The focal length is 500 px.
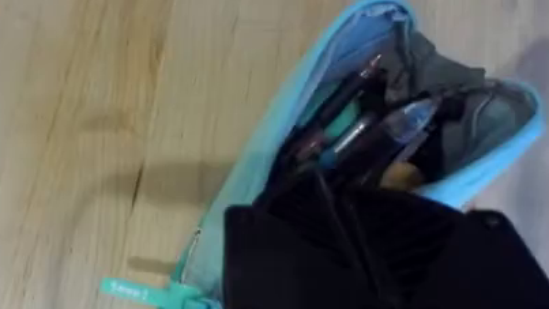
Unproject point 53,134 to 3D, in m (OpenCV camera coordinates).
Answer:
(-0.148, -0.014, 0.318)

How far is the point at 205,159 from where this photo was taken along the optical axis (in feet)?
1.050

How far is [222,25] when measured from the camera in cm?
34.0

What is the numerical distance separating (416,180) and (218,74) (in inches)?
5.58

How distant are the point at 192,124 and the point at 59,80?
0.322 feet

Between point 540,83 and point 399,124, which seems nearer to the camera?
point 399,124

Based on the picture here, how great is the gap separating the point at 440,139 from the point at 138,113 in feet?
0.618

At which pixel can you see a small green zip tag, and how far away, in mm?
(165, 302), 223 mm

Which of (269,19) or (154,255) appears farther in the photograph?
(269,19)

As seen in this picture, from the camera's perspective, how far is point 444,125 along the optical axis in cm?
29.8

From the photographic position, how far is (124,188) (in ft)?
1.029

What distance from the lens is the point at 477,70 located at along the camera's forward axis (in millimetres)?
285

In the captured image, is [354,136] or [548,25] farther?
[548,25]

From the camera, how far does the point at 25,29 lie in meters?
0.333

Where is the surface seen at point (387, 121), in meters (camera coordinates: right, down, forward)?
(0.063, -0.018, 0.288)

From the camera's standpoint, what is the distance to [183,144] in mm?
321

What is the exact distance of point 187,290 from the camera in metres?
0.223

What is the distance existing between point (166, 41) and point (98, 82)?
5.4 cm
